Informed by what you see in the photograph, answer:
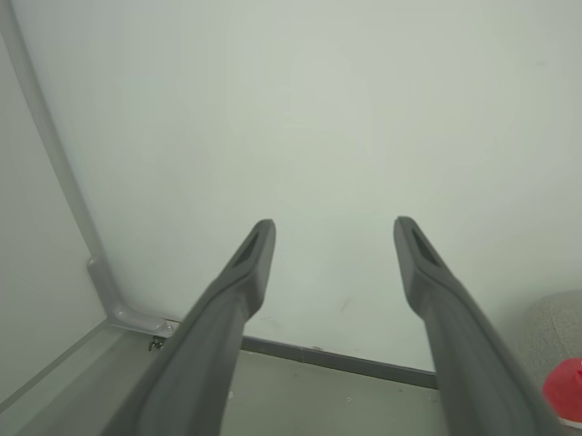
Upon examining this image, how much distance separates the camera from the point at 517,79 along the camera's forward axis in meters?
0.324

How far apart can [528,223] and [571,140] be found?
11.9 cm

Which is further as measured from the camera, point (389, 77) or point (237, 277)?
point (389, 77)

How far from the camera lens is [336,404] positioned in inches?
23.84

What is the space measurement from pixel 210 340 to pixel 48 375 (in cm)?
84.4

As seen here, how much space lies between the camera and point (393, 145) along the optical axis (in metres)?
0.414

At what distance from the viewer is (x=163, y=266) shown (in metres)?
0.725

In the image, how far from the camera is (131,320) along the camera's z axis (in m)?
0.770

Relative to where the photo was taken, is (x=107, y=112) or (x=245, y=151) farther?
(x=107, y=112)

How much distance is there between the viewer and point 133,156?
0.607m

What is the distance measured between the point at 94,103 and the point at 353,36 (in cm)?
49.4

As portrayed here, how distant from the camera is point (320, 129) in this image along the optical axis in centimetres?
44.5

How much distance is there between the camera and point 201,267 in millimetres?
683

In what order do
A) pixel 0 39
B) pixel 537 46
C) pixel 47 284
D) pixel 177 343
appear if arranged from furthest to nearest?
1. pixel 47 284
2. pixel 0 39
3. pixel 537 46
4. pixel 177 343

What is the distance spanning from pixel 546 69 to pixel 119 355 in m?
1.016

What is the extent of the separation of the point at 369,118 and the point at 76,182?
0.655 meters

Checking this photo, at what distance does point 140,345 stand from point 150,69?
0.675m

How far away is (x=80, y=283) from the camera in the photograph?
723 mm

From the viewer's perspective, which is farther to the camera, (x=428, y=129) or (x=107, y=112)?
(x=107, y=112)

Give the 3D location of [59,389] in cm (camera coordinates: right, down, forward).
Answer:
(-52.1, 38.6, 69.7)

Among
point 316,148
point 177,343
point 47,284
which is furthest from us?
point 47,284

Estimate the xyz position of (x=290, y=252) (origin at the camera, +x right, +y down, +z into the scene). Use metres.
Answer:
(0.001, 0.066, 0.573)

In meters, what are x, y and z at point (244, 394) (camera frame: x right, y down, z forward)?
(-0.100, 0.380, 0.652)
